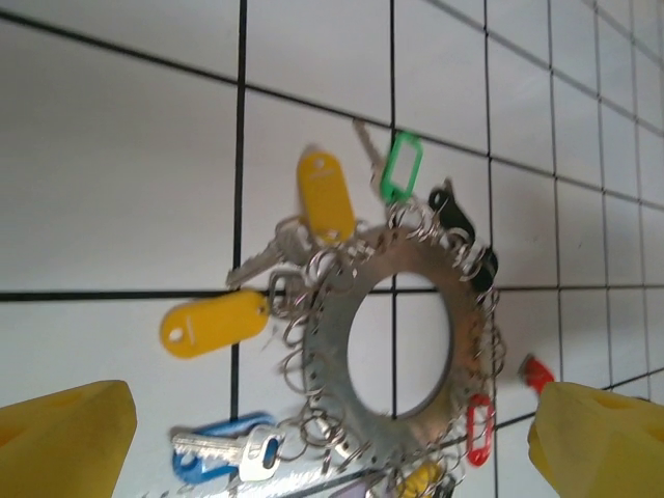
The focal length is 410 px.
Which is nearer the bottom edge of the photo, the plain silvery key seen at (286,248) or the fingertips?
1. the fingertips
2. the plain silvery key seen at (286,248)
1

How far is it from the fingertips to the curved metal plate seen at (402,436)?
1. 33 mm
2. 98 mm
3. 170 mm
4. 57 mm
3

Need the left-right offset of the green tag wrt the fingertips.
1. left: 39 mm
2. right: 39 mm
2

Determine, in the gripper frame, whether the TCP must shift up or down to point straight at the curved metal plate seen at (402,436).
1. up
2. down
2

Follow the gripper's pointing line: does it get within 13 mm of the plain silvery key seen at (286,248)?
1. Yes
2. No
2

